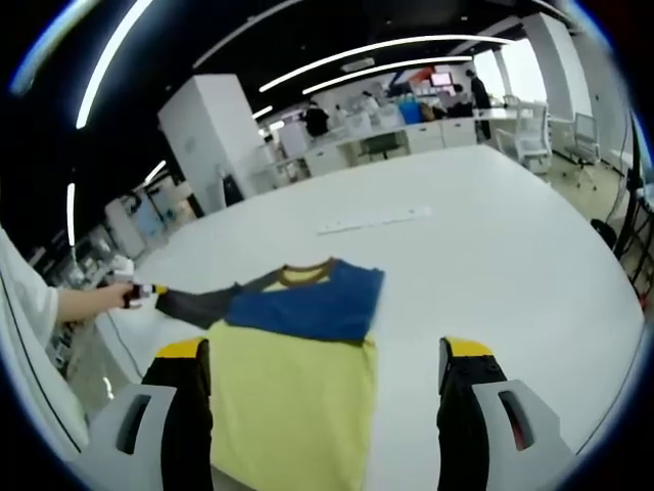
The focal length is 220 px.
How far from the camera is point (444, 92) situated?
3465 millimetres

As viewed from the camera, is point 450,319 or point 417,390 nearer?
point 417,390

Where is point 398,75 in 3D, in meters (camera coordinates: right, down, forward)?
(2.997, -6.863, 6.331)

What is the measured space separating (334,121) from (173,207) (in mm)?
6466

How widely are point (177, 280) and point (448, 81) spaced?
5.682m

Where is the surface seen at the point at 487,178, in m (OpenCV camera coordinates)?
(0.515, -0.212, 0.512)

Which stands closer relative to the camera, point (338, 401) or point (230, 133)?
point (338, 401)

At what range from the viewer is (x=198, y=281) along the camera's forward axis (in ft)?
2.076

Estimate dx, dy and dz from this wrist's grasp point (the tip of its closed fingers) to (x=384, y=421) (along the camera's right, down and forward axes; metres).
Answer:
(0.057, 0.140, 0.048)

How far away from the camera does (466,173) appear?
1.935 feet

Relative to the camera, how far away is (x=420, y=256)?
0.379 metres

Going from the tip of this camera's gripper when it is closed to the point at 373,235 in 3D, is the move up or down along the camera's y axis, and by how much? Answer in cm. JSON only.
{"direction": "up", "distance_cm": 7.9}

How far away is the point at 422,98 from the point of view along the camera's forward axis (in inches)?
252.99

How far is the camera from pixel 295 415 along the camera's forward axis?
0.213m

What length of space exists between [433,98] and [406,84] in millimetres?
3322

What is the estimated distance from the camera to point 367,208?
62.4 cm

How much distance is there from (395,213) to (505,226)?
0.930 feet

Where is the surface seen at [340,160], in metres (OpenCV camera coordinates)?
(0.198, -0.976, 2.327)

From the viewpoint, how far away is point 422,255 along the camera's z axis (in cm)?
37.9

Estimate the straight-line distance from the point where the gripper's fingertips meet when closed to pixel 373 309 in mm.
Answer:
200

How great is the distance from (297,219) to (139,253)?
7.727 m

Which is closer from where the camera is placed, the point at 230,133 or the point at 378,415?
the point at 378,415

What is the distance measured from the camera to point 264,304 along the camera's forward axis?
0.421 metres

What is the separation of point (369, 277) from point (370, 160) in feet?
10.571

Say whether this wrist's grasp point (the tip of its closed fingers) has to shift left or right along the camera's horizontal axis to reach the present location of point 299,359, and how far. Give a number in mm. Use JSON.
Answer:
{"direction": "left", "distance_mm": 46}

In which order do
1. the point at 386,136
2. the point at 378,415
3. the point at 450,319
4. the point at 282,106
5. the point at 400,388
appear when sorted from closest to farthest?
the point at 378,415 → the point at 400,388 → the point at 450,319 → the point at 386,136 → the point at 282,106

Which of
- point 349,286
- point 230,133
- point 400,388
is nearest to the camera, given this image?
point 400,388
